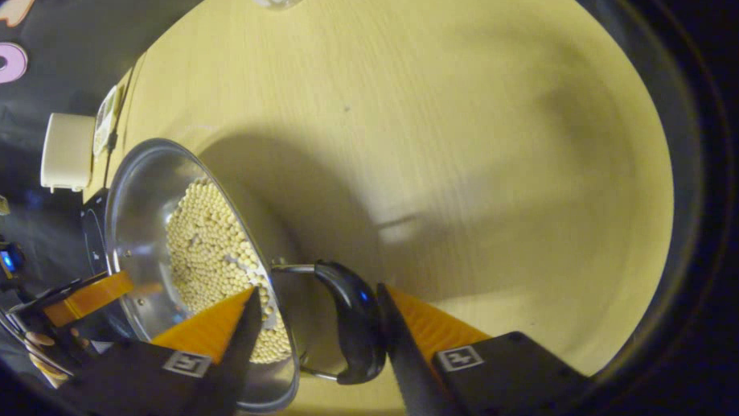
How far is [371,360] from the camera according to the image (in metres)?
0.10

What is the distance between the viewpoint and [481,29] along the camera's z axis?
0.13 meters

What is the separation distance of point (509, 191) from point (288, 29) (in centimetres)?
23.7

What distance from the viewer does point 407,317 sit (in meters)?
0.11

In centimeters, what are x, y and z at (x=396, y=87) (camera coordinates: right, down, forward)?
(2.2, -9.1, 15.7)

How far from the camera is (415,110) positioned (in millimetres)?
155

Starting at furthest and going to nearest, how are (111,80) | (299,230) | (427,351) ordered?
(111,80), (299,230), (427,351)

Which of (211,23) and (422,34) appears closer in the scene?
(422,34)

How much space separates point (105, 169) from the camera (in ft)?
0.99

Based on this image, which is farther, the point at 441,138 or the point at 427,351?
the point at 441,138

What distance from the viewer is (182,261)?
0.23m

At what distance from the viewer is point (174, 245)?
0.749 feet

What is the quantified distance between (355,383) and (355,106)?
19.0 cm

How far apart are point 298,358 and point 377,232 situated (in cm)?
10.0

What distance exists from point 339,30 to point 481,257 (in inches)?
8.57

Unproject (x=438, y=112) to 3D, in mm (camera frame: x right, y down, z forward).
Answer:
(47, -67, 151)

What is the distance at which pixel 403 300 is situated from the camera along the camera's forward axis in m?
0.13

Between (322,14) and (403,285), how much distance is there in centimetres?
25.8

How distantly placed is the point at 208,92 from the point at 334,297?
25.8 centimetres

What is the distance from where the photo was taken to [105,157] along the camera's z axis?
29.8 centimetres

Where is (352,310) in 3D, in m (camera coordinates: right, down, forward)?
(-0.005, 0.047, 0.097)

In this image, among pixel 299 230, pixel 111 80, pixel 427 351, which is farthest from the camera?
pixel 111 80

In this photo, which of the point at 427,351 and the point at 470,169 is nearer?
the point at 427,351
